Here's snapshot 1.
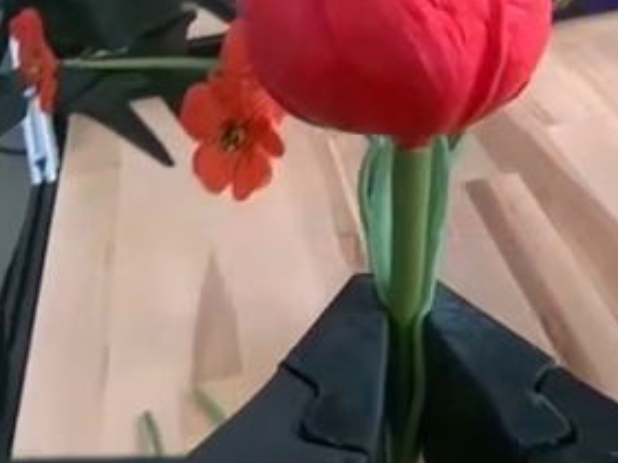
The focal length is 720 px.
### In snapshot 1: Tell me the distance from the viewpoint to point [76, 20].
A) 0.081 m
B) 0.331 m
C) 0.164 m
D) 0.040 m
B)

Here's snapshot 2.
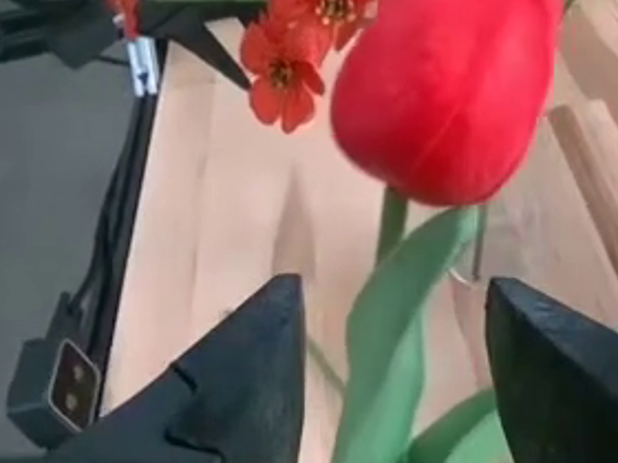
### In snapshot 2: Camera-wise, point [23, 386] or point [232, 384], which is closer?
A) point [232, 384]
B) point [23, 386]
A)

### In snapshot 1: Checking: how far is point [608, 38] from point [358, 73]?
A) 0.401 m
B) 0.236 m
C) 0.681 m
C)

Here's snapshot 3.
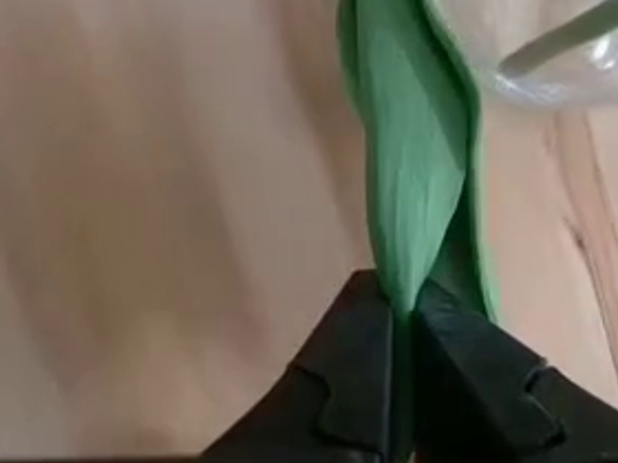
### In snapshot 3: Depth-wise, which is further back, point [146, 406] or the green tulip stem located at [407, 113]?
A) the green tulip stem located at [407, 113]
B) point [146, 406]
B)

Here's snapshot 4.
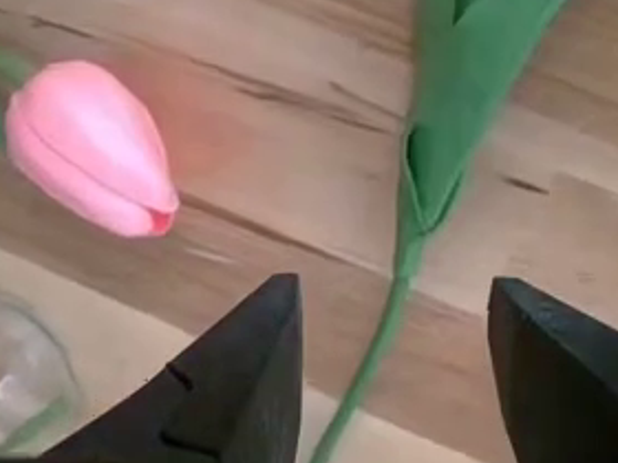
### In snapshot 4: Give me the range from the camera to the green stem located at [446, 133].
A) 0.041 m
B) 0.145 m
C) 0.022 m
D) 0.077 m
B)

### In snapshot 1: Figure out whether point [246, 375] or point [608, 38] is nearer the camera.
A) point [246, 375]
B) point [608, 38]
A)

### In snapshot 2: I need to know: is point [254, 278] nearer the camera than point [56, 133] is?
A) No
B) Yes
B)

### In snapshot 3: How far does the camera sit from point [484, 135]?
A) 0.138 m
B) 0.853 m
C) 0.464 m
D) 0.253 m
A)

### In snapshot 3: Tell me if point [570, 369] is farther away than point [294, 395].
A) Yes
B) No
A)

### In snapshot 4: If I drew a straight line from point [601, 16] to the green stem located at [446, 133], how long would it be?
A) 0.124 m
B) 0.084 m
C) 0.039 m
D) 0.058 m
C)

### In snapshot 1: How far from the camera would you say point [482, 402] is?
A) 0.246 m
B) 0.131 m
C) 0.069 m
C)

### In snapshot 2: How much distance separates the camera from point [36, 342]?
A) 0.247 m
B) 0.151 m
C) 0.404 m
C)

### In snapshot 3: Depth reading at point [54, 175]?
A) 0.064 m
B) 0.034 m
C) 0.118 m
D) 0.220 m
C)

